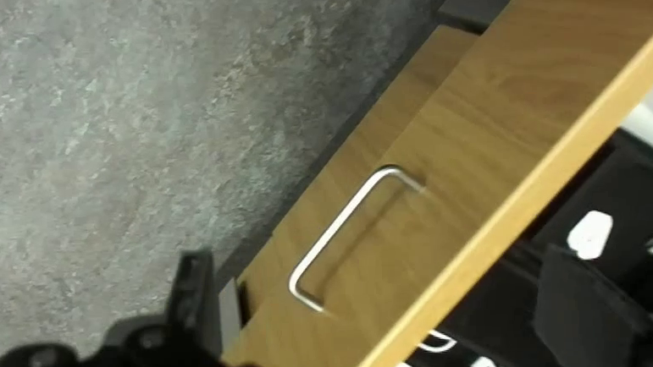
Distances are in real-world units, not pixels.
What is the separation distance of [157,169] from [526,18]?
88.2cm

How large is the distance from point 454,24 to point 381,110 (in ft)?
0.576

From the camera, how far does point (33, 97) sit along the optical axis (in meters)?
1.081

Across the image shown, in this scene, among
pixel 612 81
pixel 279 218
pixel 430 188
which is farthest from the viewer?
pixel 279 218

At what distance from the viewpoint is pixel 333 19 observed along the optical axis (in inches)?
44.74

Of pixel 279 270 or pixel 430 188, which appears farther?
pixel 279 270

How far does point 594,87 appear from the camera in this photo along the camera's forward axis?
0.328 m

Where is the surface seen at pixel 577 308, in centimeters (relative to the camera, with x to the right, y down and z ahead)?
(5.7, 2.9, 14.9)

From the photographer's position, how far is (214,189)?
120.4cm

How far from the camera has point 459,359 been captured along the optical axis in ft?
1.965

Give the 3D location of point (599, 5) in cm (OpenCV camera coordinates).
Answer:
(14.8, -9.8, 36.3)

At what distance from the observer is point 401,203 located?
402 millimetres

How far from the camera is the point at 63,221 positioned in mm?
1170

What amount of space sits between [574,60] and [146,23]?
880 mm

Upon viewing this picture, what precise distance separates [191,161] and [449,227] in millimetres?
892

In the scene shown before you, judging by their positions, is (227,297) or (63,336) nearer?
(227,297)

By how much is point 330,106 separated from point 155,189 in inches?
14.76

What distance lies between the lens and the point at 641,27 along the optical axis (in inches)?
12.79

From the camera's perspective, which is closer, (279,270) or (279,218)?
(279,270)

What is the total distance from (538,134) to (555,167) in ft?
0.072

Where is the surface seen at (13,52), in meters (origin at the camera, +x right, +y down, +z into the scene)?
(-0.552, -0.233, 1.048)

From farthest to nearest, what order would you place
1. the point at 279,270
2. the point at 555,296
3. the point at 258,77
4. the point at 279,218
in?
1. the point at 279,218
2. the point at 258,77
3. the point at 279,270
4. the point at 555,296

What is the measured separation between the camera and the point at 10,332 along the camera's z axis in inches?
48.48
